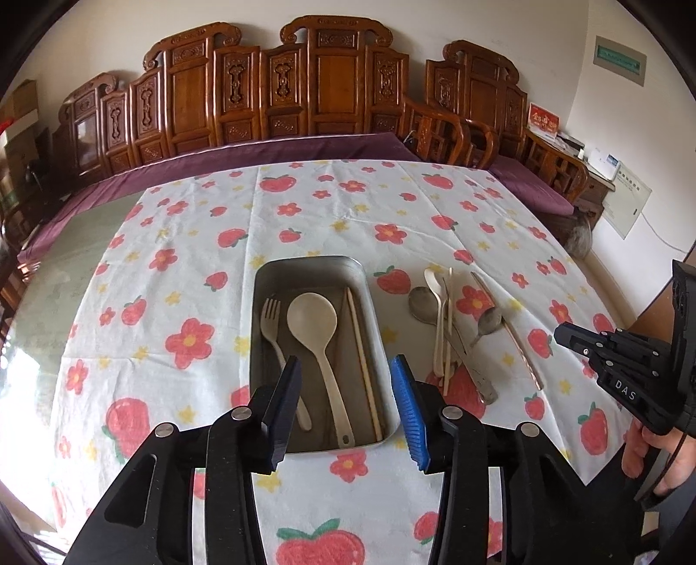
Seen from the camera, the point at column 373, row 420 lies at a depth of 244 millimetres.
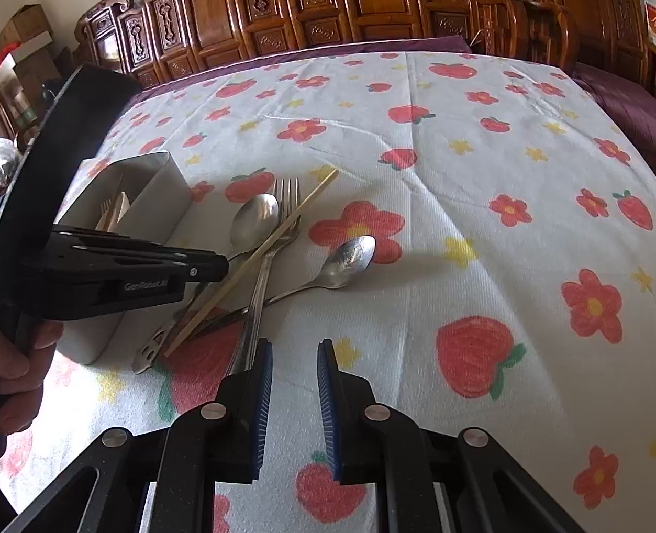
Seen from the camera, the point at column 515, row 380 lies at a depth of 147 millimetres.
